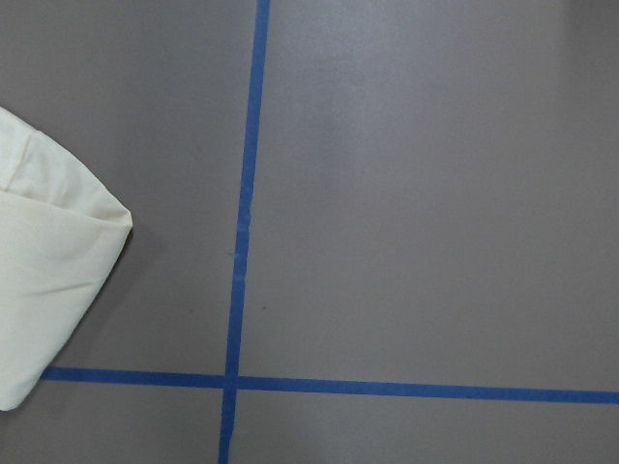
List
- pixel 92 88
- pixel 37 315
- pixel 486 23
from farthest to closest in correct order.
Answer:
pixel 486 23 → pixel 92 88 → pixel 37 315

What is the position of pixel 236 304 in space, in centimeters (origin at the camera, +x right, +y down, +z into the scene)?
(-5.6, 5.6, 33.8)

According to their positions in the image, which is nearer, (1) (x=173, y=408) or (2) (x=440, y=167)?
(1) (x=173, y=408)

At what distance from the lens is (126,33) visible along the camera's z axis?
1.113ft

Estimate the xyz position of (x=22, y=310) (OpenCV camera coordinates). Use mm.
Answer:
(-204, 57, 315)

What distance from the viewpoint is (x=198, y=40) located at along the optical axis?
344 millimetres

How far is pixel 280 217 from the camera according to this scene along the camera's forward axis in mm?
344

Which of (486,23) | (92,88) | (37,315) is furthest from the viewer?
(486,23)

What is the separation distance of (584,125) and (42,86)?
16.85 inches

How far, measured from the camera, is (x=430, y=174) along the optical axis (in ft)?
1.17

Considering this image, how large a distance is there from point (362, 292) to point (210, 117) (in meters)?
0.18

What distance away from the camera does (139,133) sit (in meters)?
0.34

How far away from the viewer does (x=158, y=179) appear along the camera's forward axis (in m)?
0.34

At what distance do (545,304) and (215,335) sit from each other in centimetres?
26.2

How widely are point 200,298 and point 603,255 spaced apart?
1.065ft

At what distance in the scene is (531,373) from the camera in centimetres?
35.6

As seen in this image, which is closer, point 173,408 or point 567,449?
point 173,408

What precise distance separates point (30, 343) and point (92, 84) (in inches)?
7.61

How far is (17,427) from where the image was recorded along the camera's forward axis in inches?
12.65

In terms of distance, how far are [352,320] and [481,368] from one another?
0.11 metres

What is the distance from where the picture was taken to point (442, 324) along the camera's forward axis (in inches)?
13.83

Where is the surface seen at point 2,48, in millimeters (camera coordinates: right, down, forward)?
(-230, -136, 331)
